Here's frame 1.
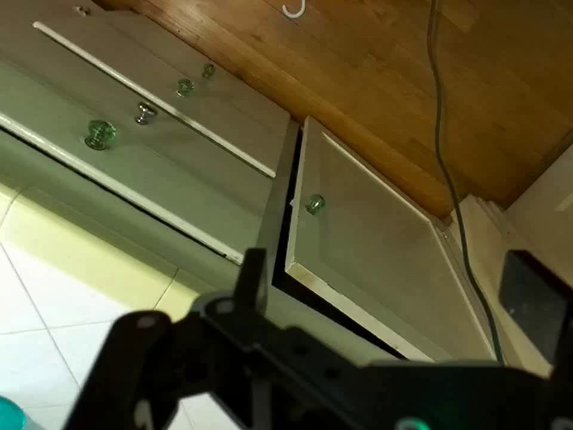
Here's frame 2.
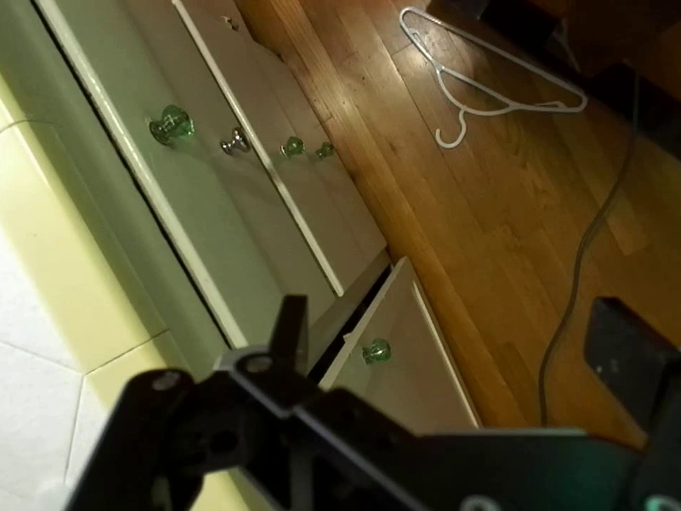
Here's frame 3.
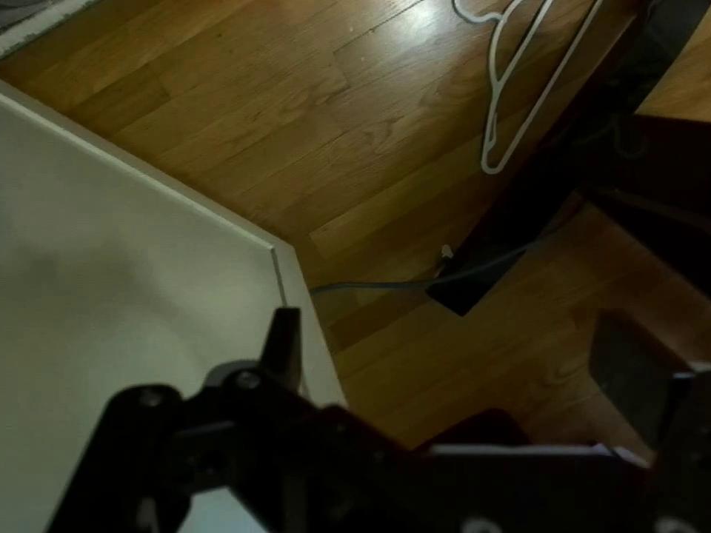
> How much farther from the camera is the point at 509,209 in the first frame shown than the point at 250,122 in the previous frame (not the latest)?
61.1 centimeters
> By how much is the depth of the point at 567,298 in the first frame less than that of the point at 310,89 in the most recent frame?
72.0 centimeters
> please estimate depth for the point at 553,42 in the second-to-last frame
About 90.0 centimeters
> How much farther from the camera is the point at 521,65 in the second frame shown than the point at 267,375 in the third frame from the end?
97.7 centimeters
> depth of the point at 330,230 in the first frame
About 69.3 centimeters
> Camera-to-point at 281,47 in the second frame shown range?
About 118.5 centimeters
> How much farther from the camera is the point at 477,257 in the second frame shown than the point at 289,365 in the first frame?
107.3 centimeters
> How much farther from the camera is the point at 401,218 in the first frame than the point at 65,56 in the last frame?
29.9 centimeters
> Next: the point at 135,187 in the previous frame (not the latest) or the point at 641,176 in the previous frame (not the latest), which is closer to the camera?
The point at 135,187 in the previous frame (not the latest)
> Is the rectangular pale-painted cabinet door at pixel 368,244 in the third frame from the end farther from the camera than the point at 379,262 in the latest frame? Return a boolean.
False
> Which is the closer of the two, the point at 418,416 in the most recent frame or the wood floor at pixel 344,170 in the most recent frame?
The wood floor at pixel 344,170 in the most recent frame
